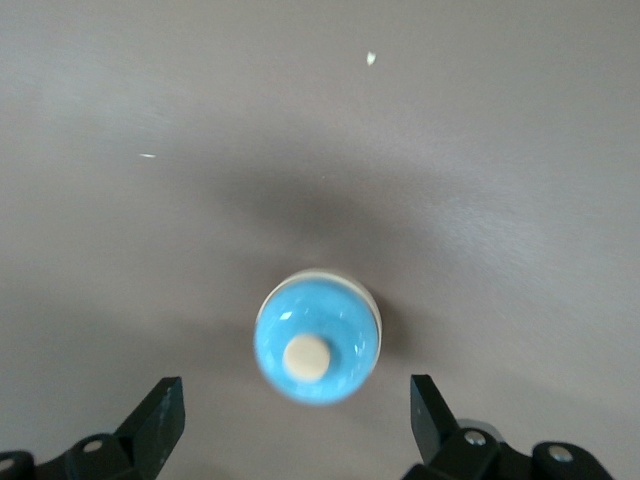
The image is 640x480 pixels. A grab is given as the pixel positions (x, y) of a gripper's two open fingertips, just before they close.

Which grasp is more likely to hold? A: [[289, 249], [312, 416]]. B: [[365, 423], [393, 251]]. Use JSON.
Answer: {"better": "A", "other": "slips"}

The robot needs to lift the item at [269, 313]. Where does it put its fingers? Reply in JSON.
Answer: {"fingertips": [[247, 296], [395, 367]]}

